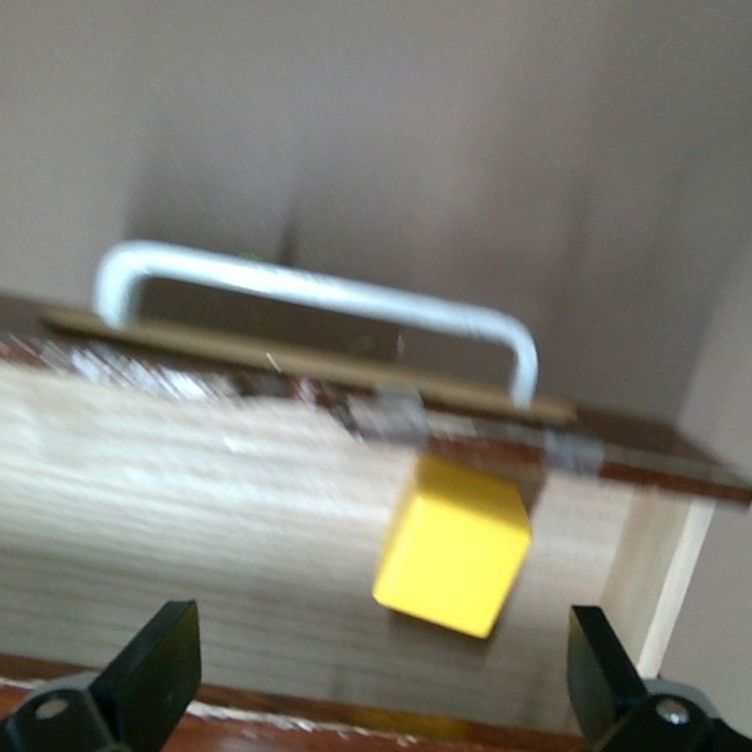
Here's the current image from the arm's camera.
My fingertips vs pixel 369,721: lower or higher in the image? higher
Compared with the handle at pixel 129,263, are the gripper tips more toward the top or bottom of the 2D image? bottom
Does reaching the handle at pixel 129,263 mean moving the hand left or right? left
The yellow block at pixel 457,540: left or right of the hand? right
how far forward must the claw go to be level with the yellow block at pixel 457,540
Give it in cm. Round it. 10
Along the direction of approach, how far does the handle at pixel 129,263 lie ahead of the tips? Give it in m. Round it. 0.08
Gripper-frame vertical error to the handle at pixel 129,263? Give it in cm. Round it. 10 up
